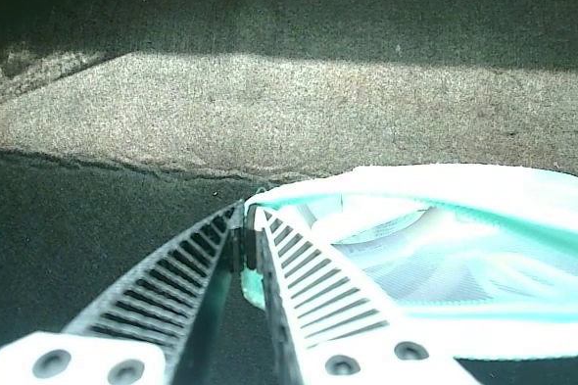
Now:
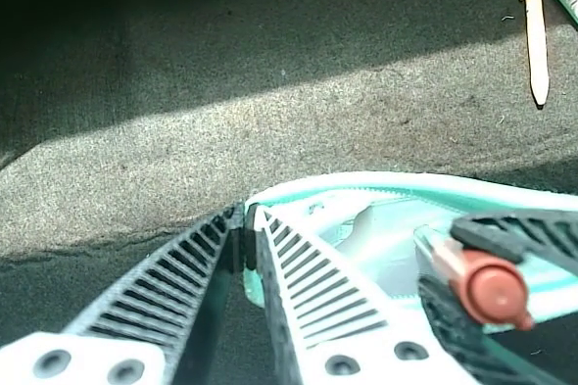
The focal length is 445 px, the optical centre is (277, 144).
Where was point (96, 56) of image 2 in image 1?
out of view
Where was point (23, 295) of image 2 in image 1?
[82, 196]
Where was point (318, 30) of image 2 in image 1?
[448, 14]
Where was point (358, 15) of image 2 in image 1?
[494, 8]
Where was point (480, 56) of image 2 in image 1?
out of view
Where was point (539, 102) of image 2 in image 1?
out of view
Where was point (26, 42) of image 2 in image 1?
out of view
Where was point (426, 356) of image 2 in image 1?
on the gripper
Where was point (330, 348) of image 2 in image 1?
on the gripper
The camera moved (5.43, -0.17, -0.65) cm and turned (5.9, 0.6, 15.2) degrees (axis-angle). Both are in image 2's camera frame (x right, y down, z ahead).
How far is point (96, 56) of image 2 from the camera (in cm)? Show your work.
Same point in image 1: out of view, so can't triangulate
Depth: about 30.8 cm
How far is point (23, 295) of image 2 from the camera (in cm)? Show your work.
Same point in image 1: (82, 196)
Lens distortion: small
With the camera's turn undone = (82, 196) rotated by (-5.9, -0.6, -15.2) degrees = (99, 295)
Disparity in x = 99 - 23 = 76 px
Pixels from centre = 99 - 277 = -178 px
Depth = (focal length * move right - pixels from centre * move ahead) / disparity = (445 * 5.43 - (-178) * (-0.65)) / 76 = (2416.35 - 115.7) / 76 = 2300.65 / 76 = 30.3 cm
